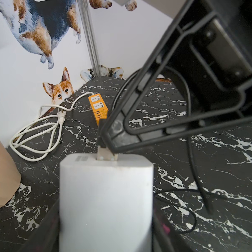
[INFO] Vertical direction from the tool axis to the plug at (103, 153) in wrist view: up
